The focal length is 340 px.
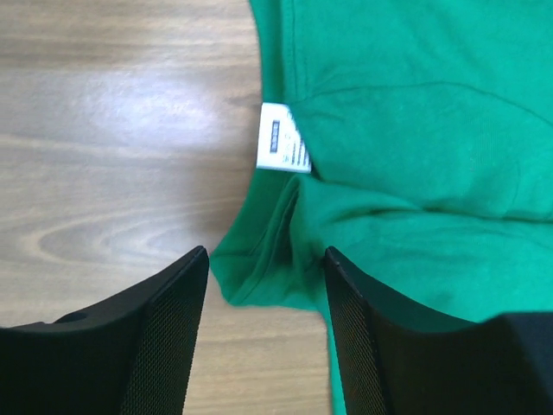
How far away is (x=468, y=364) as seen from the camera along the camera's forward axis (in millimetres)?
41

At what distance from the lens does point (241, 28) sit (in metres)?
0.16

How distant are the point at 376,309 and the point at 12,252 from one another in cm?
19.6

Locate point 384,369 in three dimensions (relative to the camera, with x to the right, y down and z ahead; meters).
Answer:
(0.020, 0.029, 0.063)

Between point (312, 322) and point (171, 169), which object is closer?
point (171, 169)

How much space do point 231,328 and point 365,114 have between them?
5.75 inches

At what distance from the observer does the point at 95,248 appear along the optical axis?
0.18 metres

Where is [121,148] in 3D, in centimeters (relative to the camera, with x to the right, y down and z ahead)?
(-8.0, -3.2, 17.1)

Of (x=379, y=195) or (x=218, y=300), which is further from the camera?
(x=218, y=300)

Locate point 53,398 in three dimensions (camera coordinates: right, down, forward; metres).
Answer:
(-0.035, 0.029, 0.052)

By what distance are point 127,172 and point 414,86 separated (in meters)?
0.15

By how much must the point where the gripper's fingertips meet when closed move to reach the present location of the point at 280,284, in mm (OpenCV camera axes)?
(7, 19, 28)

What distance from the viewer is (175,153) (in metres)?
0.17

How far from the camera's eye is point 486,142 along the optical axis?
0.18 metres

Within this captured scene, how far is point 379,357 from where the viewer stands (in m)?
0.07

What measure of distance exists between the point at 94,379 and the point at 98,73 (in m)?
0.15

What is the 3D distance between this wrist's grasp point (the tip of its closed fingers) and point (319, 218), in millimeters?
40

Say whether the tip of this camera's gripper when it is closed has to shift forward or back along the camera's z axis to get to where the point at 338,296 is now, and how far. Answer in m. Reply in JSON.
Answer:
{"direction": "back", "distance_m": 0.039}

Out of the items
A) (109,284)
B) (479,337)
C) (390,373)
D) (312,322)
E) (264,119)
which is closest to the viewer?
(479,337)

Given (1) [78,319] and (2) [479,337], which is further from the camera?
(1) [78,319]

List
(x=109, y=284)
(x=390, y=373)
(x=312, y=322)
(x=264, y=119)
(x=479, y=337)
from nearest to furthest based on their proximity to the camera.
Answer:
(x=479, y=337), (x=390, y=373), (x=264, y=119), (x=109, y=284), (x=312, y=322)

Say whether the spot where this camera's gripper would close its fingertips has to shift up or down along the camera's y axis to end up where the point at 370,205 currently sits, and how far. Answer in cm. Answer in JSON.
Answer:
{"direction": "up", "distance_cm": 2.2}

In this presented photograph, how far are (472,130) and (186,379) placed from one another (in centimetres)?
18.2

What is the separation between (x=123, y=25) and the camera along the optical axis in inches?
6.10

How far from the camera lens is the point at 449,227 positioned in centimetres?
19.0

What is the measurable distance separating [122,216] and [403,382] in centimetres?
16.5

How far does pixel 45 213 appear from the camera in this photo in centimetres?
17.7
